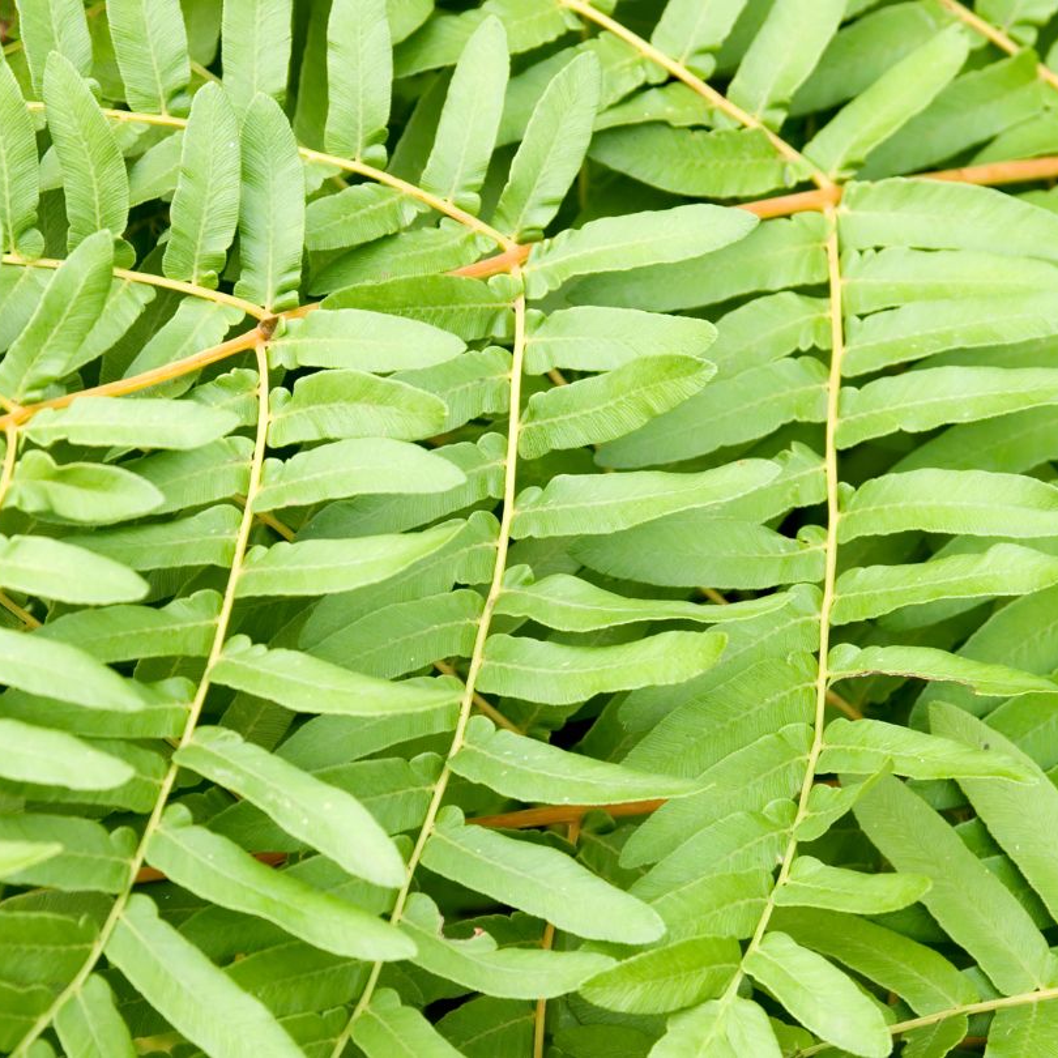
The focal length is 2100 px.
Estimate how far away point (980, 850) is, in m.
0.366
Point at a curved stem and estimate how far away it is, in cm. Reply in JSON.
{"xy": [827, 572], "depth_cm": 36.4}
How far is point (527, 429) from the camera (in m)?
0.354
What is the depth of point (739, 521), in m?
0.366
